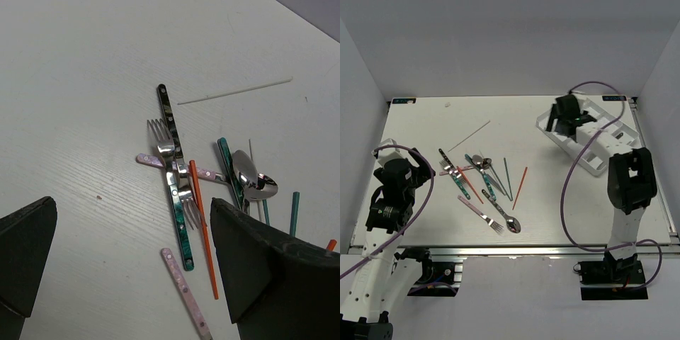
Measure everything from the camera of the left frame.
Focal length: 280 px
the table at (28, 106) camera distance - 33.7 cm
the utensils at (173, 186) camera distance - 37.3 cm
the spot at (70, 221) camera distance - 32.6 cm
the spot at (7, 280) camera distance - 9.1 cm
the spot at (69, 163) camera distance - 34.1 cm
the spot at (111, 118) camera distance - 37.4 cm
